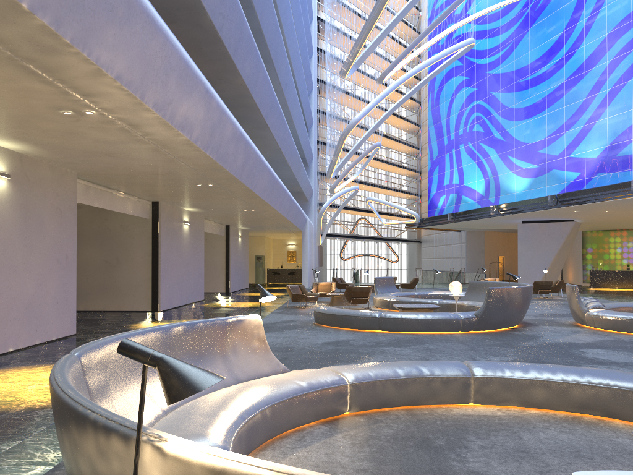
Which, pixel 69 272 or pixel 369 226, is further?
pixel 369 226

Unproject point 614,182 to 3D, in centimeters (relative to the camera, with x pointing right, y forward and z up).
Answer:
(1327, 2442, 327)

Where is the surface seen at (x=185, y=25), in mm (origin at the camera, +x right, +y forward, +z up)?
(-2875, 12048, 5068)

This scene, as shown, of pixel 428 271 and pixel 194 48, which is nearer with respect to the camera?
pixel 194 48

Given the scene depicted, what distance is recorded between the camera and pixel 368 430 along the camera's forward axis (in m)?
4.96

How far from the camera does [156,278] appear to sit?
1698cm

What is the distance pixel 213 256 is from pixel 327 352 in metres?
19.4

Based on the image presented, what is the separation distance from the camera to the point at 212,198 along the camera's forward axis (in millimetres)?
16567

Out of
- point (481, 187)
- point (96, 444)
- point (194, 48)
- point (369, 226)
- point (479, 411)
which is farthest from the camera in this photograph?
point (369, 226)

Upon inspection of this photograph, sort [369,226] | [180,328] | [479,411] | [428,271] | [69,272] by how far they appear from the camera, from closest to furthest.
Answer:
1. [180,328]
2. [479,411]
3. [69,272]
4. [369,226]
5. [428,271]

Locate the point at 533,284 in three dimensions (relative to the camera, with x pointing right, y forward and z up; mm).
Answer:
(9062, 22850, -1166)

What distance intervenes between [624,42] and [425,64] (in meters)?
8.51

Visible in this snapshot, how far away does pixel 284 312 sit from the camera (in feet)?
55.3

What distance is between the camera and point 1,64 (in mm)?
5334

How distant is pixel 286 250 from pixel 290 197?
22.7 meters

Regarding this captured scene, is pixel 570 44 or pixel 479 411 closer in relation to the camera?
pixel 479 411

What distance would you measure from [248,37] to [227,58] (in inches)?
69.1

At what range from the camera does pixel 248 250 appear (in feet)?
108

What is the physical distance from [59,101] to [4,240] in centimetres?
368

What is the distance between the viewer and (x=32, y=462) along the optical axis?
13.7ft

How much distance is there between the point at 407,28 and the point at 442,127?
2482 cm

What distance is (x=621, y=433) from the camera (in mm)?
4851

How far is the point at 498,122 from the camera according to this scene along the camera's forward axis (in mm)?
33134
